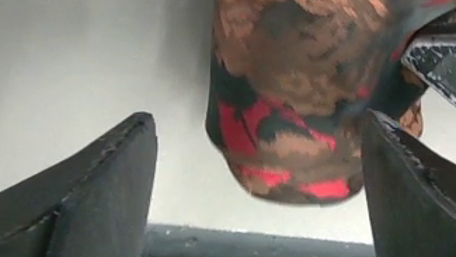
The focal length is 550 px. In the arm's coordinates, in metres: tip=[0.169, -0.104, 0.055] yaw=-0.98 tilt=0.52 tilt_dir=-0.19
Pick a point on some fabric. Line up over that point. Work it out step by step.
Fabric: at (322, 9)
Where the gripper would land: (238, 96)
Error right in the image ≈ 0.023 m
Error up in the image ≈ 0.027 m
Image right, in the arm's axes = (cos(yaw), sin(yaw)) = (cos(-0.98), sin(-0.98)) = (0.557, -0.830)
Image up, in the arm's axes = (-sin(yaw), cos(yaw)) = (0.830, 0.557)
Move = error right × image right + error up × image up = 0.023 × (0.557, -0.830) + 0.027 × (0.830, 0.557) = (0.035, -0.004) m
Goal = tip + move = (0.169, -0.104) + (0.035, -0.004) = (0.204, -0.108) m
Length of the move = √(0.035² + (-0.004)²) = 0.035 m
Already lined up (within 0.02 m)? 0.035 ≥ 0.02, so no
